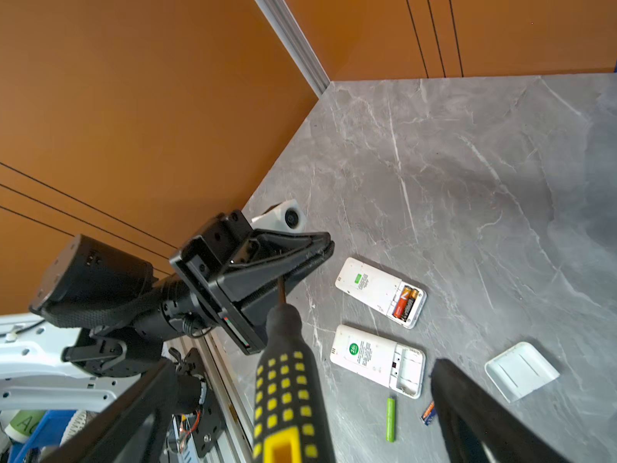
In the camera's view, should the gripper head right or left to get from the orange battery located at (407, 290) to the screwdriver located at (292, 426)?

Left

Which is horizontally closer to the right edge of the image, the orange battery located at (407, 290) or the screwdriver located at (292, 426)?

The orange battery

